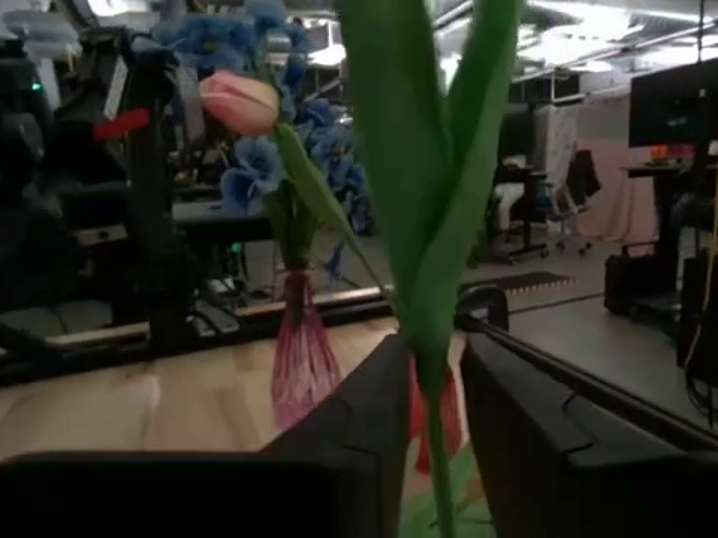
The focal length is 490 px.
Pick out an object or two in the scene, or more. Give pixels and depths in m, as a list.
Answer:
- stem (433,392): 0.110 m

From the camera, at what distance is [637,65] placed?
4793 millimetres

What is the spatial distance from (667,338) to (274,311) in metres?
2.563

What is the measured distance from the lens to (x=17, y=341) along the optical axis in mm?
578

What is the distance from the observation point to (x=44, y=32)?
4.114 m

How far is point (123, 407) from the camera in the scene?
50.2 centimetres

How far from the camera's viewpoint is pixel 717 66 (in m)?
2.138

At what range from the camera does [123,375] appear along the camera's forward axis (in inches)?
22.77

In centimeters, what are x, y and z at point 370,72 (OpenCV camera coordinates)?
(0.2, -3.9, 9.6)

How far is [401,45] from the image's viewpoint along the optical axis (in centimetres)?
9.4

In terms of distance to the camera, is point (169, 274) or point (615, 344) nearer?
point (169, 274)

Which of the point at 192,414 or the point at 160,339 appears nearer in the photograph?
the point at 192,414

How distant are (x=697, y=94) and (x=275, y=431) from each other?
2.728m

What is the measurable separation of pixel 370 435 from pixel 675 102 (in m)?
3.019

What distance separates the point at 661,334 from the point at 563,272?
145.7 cm

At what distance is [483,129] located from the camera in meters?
0.098

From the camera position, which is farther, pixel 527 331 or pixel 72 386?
pixel 527 331

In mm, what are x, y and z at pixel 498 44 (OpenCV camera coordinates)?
(28, -45, 96)
